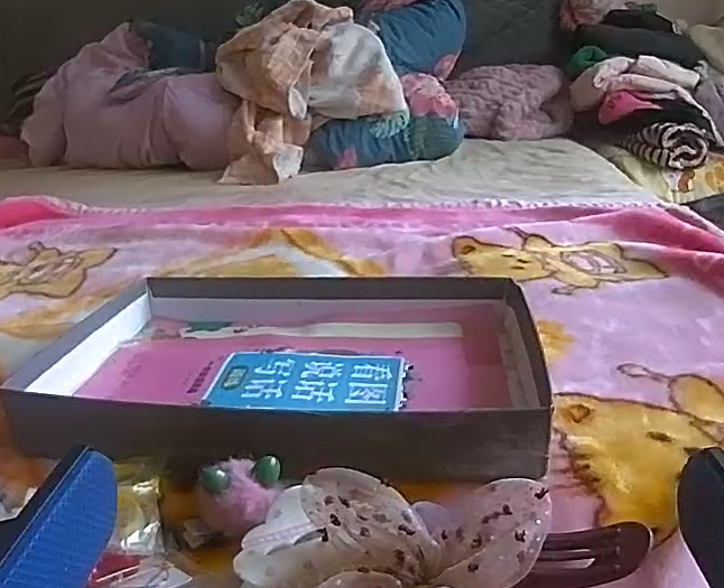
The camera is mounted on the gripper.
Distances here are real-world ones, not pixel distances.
**Question:** dist pixel 660,439 to pixel 26,17? A rough figure will do.
**Answer:** 102 inches

**Question:** distance from camera to pixel 323,257? A rough figure will do.
**Answer:** 29 inches

**Question:** Length of the straight line joining pixel 323,257 and pixel 351,226? A rough figure will do.
**Answer:** 5 inches

**Question:** From the camera's point of view, is pixel 486,65 more than 200 inches away? Yes or no?
**Answer:** No

**Question:** Can you tell me which is farther away, pixel 351,226 or pixel 563,130?
**Answer:** Pixel 563,130

**Question:** From where the camera stands, is pixel 660,439 or pixel 26,17 closer?
**Answer:** Pixel 660,439

